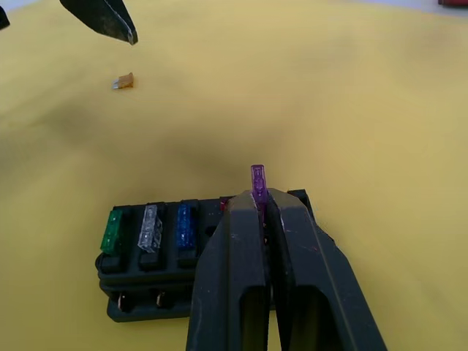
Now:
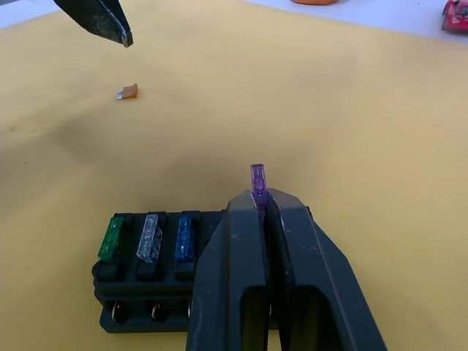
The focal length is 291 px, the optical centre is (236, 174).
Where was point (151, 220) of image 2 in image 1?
[151, 211]
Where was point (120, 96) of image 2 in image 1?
[116, 86]
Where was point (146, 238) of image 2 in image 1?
[147, 228]
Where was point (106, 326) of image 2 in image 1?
[113, 316]
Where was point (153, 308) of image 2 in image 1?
[158, 296]
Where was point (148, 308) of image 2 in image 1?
[153, 297]
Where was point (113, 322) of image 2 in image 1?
[120, 312]
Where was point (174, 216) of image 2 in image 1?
[173, 205]
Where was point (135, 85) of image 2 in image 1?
[130, 74]
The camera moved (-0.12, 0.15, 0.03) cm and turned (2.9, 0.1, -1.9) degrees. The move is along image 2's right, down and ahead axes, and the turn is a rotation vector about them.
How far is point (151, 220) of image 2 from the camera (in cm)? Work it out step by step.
Match in image 1: (151, 211)
Lens distortion: small
With the camera's turn undone = (151, 211) rotated by (-2.9, -0.1, 1.9) degrees = (148, 223)
Parallax in x = 148 − 151 = -3 px, too small to triangulate
Depth ≈ 13.3 cm
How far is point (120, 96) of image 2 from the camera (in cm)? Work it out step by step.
Match in image 1: (116, 86)
Lens distortion: small
With the camera's turn undone = (116, 86) rotated by (-2.9, -0.1, 1.9) degrees = (120, 98)
Parallax in y = 98 − 96 = 2 px, too small to triangulate
Depth ≈ 26.1 cm
